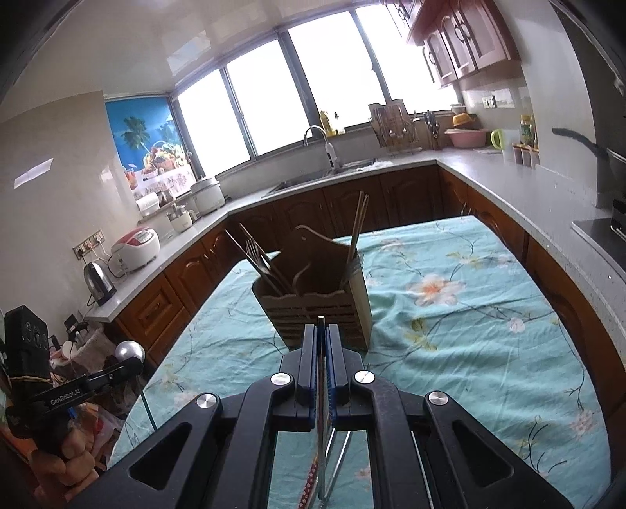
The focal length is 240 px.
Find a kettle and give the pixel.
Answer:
(99, 279)

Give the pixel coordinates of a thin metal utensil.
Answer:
(321, 321)

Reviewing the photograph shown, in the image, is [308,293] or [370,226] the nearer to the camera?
[308,293]

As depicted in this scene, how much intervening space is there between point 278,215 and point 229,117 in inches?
51.55

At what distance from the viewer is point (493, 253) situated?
16.45 inches

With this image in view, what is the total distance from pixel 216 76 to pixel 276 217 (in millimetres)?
1702

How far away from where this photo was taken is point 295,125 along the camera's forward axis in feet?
6.138

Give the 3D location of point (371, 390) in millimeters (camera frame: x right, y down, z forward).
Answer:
(18, 41, 72)

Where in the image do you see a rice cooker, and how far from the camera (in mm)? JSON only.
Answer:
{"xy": [135, 248], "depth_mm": 1061}

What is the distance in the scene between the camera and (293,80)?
162.6 cm

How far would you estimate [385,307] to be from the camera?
0.408 m

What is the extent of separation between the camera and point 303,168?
1912 millimetres

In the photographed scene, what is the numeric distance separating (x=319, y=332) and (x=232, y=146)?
2449 mm

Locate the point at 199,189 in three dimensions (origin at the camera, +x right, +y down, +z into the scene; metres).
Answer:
(-1.020, -0.679, 1.816)

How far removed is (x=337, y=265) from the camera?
0.347 m

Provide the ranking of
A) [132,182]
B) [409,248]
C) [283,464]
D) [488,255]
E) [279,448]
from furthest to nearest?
[132,182]
[409,248]
[488,255]
[279,448]
[283,464]

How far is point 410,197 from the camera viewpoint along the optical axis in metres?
1.317

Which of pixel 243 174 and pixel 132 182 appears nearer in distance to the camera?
pixel 132 182

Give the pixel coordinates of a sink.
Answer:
(313,178)

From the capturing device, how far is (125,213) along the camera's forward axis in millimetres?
1294

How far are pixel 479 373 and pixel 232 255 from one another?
1616 millimetres
